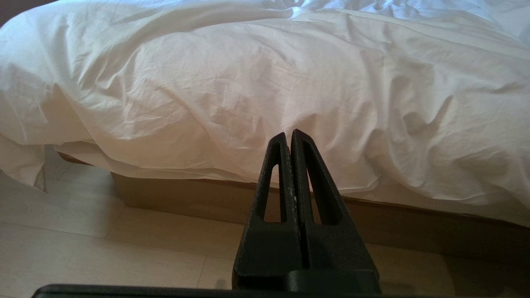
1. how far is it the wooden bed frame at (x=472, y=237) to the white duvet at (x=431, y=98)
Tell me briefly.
Roughly 56.9 centimetres.
